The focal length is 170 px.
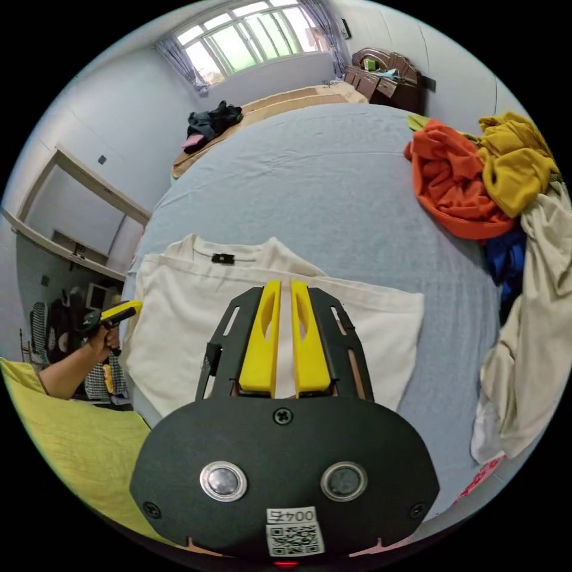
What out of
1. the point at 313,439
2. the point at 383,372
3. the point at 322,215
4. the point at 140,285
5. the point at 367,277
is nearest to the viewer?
the point at 313,439

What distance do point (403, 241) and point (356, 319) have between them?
17.8 cm

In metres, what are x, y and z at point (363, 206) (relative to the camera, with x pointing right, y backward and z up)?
(0.160, -0.304, 0.178)

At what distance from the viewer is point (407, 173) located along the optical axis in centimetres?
29.2

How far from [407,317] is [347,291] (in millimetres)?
106

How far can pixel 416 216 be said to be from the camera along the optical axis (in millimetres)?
263

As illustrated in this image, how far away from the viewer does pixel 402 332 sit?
20.7 centimetres

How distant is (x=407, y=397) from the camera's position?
0.197 meters

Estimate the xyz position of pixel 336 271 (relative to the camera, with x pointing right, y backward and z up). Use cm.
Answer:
(8.6, -28.4, 3.5)

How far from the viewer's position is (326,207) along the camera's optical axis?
0.329 meters

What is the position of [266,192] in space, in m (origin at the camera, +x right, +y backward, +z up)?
(-0.055, -0.397, 0.263)

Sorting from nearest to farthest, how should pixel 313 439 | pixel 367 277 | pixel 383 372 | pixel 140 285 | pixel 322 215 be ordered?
pixel 313 439 < pixel 383 372 < pixel 367 277 < pixel 322 215 < pixel 140 285

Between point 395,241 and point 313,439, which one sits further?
point 395,241

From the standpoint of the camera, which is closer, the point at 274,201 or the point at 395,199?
the point at 395,199

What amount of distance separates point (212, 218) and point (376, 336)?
1.625 feet

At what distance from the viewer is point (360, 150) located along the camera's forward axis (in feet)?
1.154

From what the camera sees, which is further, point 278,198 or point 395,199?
point 278,198

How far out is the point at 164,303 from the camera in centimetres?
39.5

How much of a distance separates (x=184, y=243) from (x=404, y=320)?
1.859 ft

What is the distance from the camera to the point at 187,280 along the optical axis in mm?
388

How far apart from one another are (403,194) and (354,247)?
19.3 cm

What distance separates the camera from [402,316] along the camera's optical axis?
215mm

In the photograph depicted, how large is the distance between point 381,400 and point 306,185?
1.531 feet
